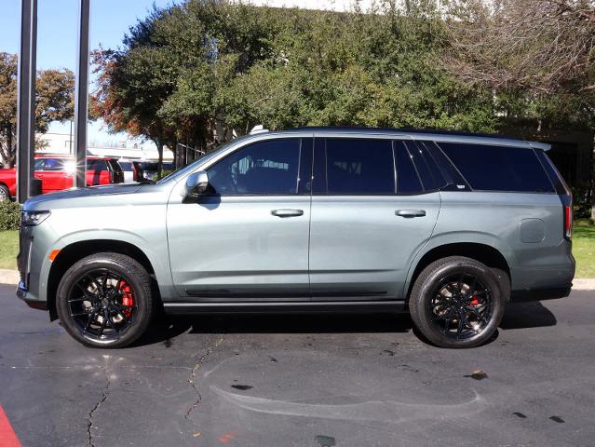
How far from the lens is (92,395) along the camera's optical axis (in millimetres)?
4273

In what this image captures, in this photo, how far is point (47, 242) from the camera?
511cm

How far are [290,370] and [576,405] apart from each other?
6.95 feet

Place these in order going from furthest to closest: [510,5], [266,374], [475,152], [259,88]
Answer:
1. [259,88]
2. [510,5]
3. [475,152]
4. [266,374]

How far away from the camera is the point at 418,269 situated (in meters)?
5.60

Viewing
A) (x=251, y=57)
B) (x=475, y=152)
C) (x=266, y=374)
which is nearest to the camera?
(x=266, y=374)

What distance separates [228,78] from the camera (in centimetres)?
1764

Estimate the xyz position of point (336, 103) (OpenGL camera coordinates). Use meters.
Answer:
(1.03, 3.16, -15.92)

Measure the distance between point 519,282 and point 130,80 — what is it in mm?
16283

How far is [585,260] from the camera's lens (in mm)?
10195

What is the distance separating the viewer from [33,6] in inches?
497

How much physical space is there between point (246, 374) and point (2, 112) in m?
42.4

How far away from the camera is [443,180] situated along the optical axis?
554cm

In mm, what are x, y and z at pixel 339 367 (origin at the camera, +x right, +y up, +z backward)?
(345, -1183, -4961)

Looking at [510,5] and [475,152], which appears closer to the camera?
[475,152]

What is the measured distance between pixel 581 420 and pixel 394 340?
207cm

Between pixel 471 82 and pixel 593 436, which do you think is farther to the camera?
pixel 471 82

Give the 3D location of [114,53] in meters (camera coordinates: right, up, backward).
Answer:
(-6.27, 5.81, -20.64)

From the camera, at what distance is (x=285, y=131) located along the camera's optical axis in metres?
5.54

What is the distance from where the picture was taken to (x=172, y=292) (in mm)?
5223

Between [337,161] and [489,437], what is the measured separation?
2.70m

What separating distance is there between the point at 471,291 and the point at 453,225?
0.66m

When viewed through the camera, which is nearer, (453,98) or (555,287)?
(555,287)
